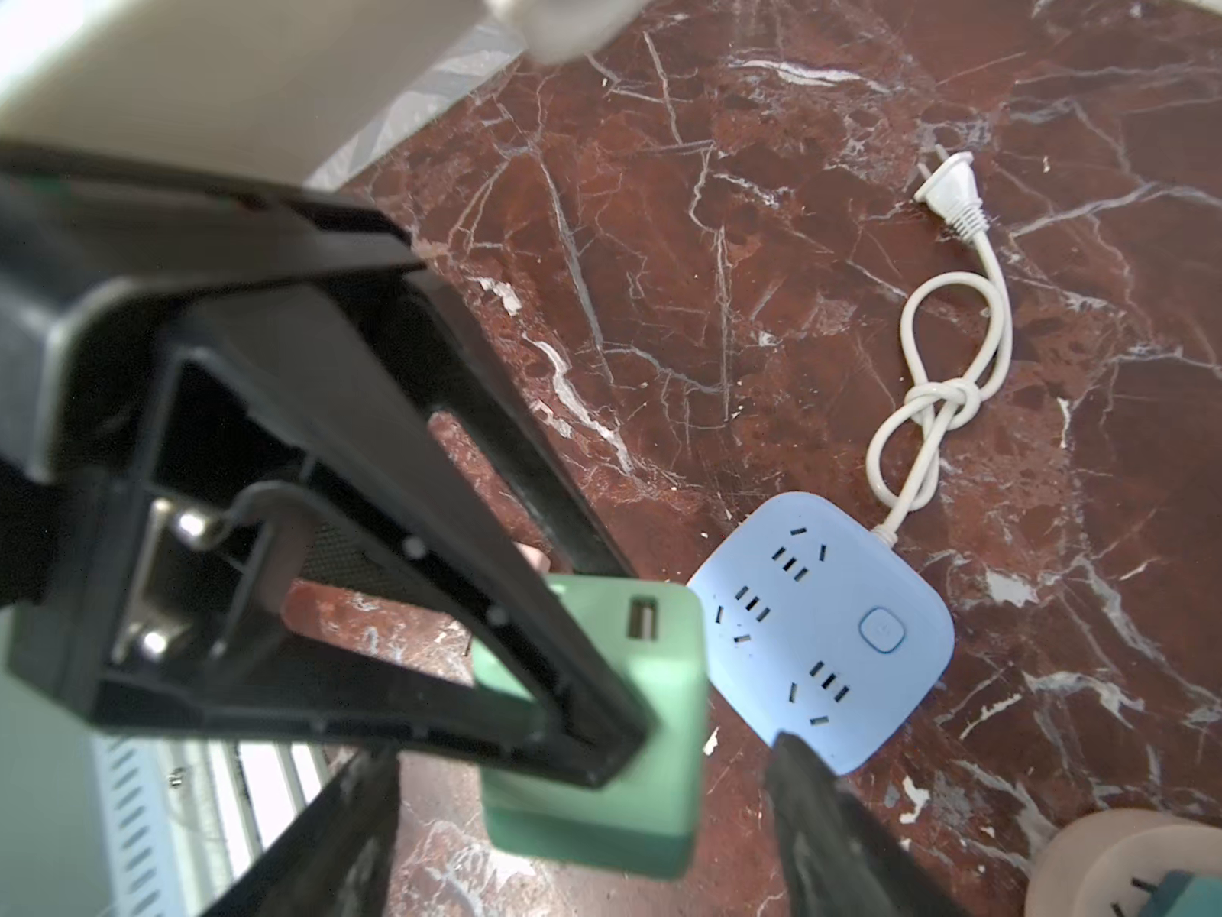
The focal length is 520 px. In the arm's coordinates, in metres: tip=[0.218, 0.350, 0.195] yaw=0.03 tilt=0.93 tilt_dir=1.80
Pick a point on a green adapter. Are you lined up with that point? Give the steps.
Green adapter: at (624, 826)
Going straight down, the gripper lands at: (571, 757)
Gap right in the image ≈ 0.010 m
Gap up in the image ≈ -0.009 m
Image right, in the arm's axes = (cos(yaw), sin(yaw)) = (cos(0.03), sin(0.03)) = (1.000, 0.030)
Image up, in the arm's axes = (-sin(yaw), cos(yaw)) = (-0.030, 1.000)
Move = gap right × image right + gap up × image up = 0.010 × (1.000, 0.030) + (-0.009) × (-0.030, 1.000) = (0.010, -0.009) m
Goal = tip + move = (0.218, 0.350) + (0.010, -0.009) = (0.228, 0.341) m
Length of the move = √(0.010² + (-0.009)²) = 0.013 m
Lined up (within 0.02 m)? 0.013 < 0.02, so yes
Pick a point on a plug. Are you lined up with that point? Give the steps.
Plug: at (950, 189)
Going straight down, the gripper lands at: (571, 757)
Gap right in the image ≈ 0.193 m
Gap up in the image ≈ 0.274 m
Image right, in the arm's axes = (cos(yaw), sin(yaw)) = (cos(0.03), sin(0.03)) = (1.000, 0.030)
Image up, in the arm's axes = (-sin(yaw), cos(yaw)) = (-0.030, 1.000)
Move = gap right × image right + gap up × image up = 0.193 × (1.000, 0.030) + 0.274 × (-0.030, 1.000) = (0.185, 0.280) m
Goal = tip + move = (0.218, 0.350) + (0.185, 0.280) = (0.403, 0.630) m
Length of the move = √(0.185² + 0.280²) = 0.336 m
Lined up (within 0.02 m)? 0.336 ≥ 0.02, so no
